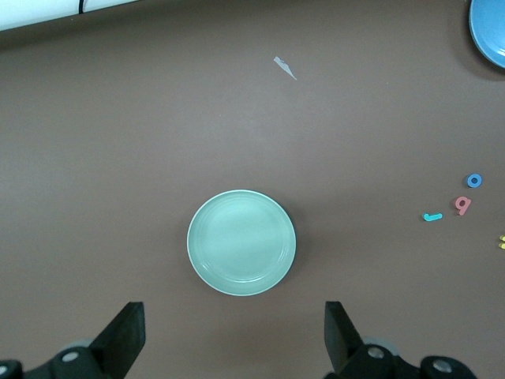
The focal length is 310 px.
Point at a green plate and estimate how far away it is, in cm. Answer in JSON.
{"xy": [241, 233], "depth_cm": 57.3}
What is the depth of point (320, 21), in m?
0.531
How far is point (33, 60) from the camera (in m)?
0.557
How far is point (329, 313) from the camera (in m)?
0.141
